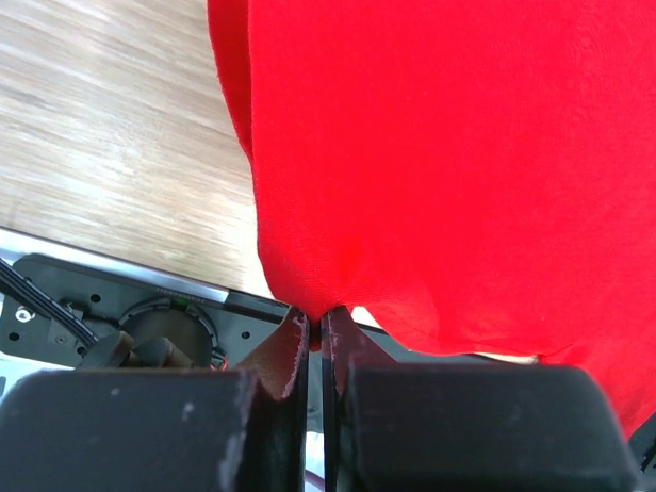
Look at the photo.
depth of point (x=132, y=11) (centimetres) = 23.1
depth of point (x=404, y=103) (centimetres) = 26.8
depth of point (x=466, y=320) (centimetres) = 33.6
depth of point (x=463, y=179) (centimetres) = 29.8
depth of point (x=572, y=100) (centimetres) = 29.2
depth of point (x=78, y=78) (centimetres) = 23.6
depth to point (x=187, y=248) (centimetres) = 27.9
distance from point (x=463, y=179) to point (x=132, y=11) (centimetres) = 23.1
